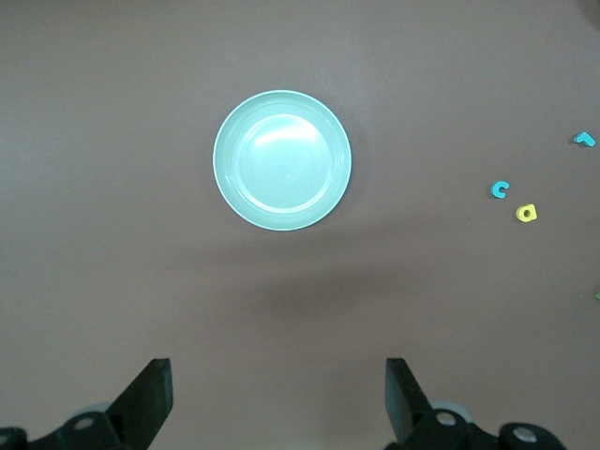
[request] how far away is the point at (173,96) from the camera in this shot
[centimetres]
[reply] 53.0 cm
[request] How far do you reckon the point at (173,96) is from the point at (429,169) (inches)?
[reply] 15.4 in
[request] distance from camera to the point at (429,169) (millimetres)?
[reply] 537 mm
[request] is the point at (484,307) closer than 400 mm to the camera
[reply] No
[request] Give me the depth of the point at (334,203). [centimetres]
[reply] 53.4 cm
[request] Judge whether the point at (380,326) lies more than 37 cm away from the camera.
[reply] Yes
